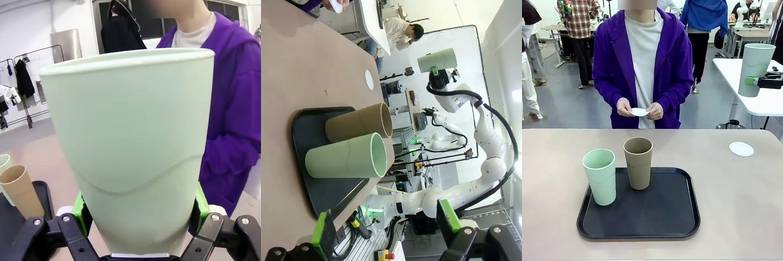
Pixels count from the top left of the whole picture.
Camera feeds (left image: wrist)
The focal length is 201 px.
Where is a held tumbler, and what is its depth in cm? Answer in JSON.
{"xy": [131, 139], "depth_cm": 6.7}
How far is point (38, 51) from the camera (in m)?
3.381
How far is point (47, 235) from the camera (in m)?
0.089
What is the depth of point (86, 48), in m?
3.873
